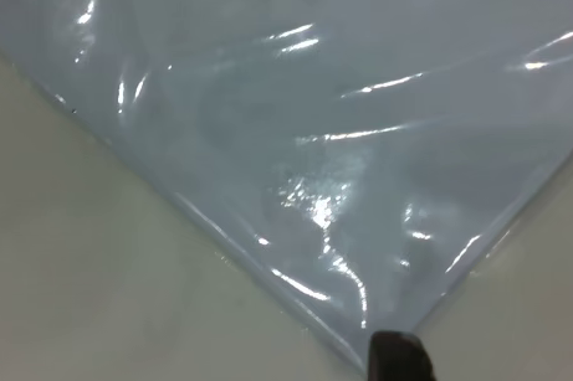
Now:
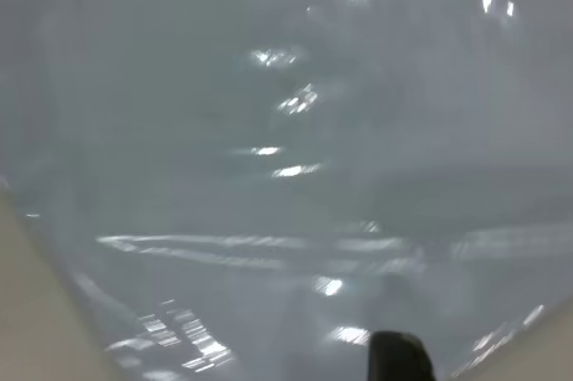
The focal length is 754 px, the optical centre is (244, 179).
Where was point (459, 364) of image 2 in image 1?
[503, 211]
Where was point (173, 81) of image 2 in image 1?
[184, 0]
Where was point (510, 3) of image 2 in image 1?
out of view
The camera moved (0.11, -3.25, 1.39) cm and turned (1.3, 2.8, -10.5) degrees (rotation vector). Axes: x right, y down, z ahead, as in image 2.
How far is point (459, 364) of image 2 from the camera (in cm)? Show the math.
In image 1: (503, 211)
Lens distortion: small
Corrected for the turn = (503, 211) rotated by (-1.3, -2.8, 10.5) degrees = (452, 270)
Shift in y = 270 − 364 = -94 px
Pixels from centre = 270 − 179 = 91 px
Depth = (focal length × move down − pixels from centre × move ahead) ÷ shift = (754 × (-3.25) − 91 × 1.39) ÷ (-94) = (-2450.5 − 126.49) ÷ (-94) = -2576.99 ÷ (-94) = 27.4 cm
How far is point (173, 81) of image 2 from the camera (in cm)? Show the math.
In image 1: (184, 0)
Lens distortion: small
Corrected for the turn = (184, 0) rotated by (-1.3, -2.8, 10.5) degrees = (179, 6)
Shift in y = 6 − 81 = -75 px
Pixels from centre = 6 − 179 = -173 px
Depth = (focal length × move down − pixels from centre × move ahead) ÷ shift = (754 × (-3.25) − (-173) × 1.39) ÷ (-75) = (-2450.5 − (-240.47)) ÷ (-75) = -2210.03 ÷ (-75) = 29.5 cm
